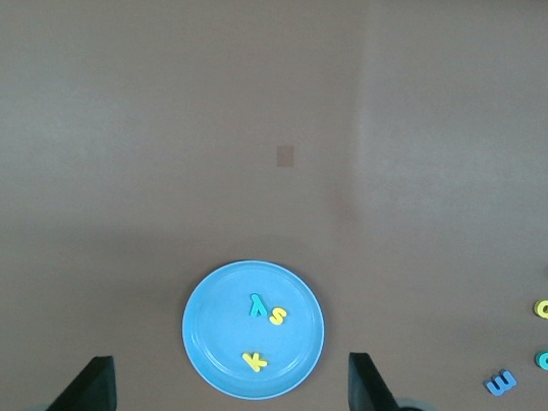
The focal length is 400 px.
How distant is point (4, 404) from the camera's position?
0.58 m

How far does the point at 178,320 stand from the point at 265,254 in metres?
0.16

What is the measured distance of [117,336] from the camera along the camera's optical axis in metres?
0.57

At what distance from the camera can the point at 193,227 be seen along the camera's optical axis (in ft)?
1.85

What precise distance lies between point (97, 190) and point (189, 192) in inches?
5.39

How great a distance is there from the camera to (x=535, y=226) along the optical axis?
0.55 meters

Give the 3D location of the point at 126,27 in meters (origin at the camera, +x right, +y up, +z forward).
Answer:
(-0.209, 0.252, 0.553)

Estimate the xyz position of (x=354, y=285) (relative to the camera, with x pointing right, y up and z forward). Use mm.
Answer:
(114, -114, 562)

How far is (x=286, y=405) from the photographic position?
0.57 meters

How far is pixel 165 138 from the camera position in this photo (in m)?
0.56

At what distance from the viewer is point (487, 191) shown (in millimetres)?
553

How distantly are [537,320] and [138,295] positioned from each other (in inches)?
22.36

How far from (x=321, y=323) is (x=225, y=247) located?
17.0cm

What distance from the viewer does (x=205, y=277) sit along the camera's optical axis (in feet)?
1.86

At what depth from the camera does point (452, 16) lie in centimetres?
54.3

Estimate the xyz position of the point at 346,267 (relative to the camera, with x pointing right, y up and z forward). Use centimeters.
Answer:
(10.2, -8.7, 56.1)

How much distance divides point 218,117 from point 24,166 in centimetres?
29.6

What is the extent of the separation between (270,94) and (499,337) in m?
0.47
